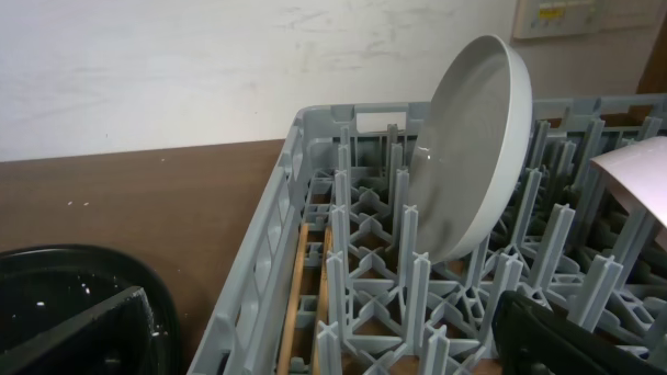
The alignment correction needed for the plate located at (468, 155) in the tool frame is 132 mm to the right and 41 mm down.
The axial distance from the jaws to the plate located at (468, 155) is 221 mm.
